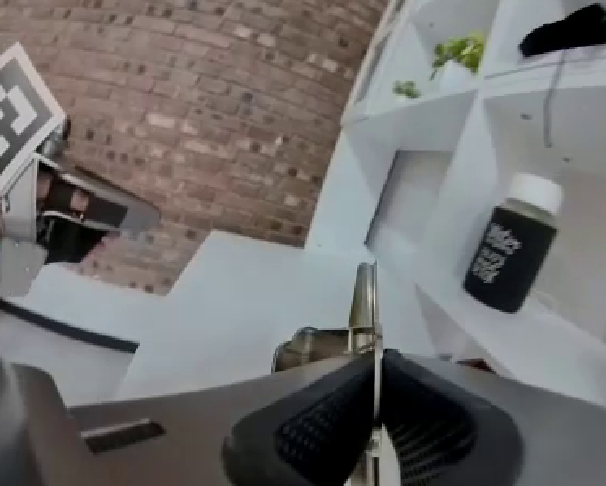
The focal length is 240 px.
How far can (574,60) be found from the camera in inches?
3.58

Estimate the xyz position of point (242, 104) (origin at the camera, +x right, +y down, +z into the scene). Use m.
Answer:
(-0.254, -0.520, 0.904)

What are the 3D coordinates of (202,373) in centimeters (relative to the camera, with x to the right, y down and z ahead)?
(-16.5, 19.8, 37.2)

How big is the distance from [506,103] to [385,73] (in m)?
0.46

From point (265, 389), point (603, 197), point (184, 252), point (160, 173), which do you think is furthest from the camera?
point (184, 252)

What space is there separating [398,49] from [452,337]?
0.70 m

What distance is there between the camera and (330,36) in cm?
82.2

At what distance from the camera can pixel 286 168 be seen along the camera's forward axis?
3.311 ft

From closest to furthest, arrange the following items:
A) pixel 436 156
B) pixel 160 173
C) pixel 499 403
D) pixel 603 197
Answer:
1. pixel 499 403
2. pixel 603 197
3. pixel 436 156
4. pixel 160 173

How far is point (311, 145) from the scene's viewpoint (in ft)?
3.23

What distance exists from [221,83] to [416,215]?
0.88m

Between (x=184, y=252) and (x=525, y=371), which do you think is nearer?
(x=525, y=371)

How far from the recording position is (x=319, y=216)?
0.95m

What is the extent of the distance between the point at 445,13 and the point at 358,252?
872mm

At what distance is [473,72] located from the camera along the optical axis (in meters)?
0.29

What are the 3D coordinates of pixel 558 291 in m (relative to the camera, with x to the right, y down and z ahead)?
(0.419, 0.092, 0.267)

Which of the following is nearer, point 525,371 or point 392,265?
point 525,371

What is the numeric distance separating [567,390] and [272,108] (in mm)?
1088

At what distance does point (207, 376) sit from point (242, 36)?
1.07 m

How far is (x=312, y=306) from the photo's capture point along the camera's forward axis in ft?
2.06

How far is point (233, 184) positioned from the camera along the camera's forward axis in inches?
39.81

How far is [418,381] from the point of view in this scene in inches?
2.86

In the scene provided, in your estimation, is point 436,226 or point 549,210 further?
point 436,226
